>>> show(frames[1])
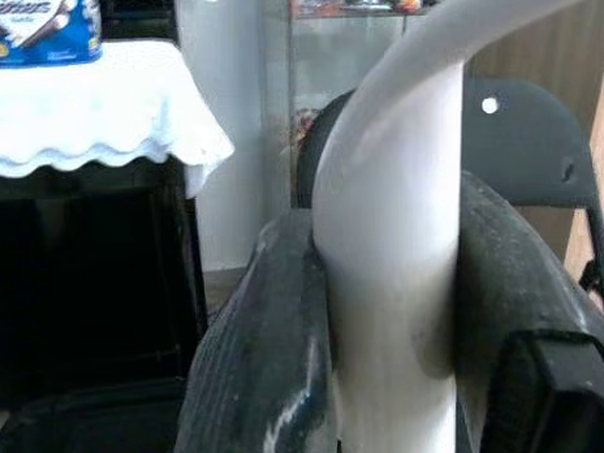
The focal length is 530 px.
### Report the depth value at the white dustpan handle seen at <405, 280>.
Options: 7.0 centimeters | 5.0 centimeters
7.0 centimeters

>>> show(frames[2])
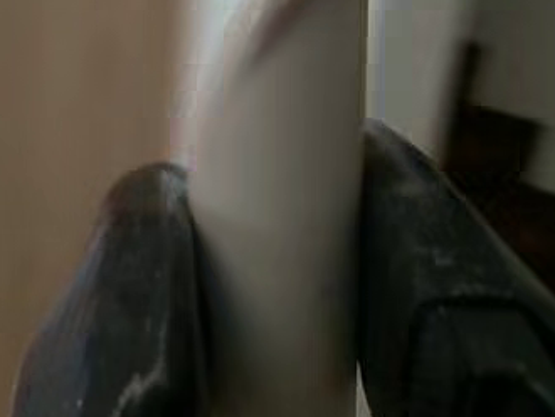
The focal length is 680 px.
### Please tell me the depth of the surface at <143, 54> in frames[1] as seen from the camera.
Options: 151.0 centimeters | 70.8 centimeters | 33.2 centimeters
70.8 centimeters

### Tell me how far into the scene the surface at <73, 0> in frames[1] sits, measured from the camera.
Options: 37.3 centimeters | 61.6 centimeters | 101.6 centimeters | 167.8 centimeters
61.6 centimeters

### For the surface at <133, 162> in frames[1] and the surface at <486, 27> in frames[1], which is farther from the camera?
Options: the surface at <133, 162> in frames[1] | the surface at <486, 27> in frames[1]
the surface at <133, 162> in frames[1]

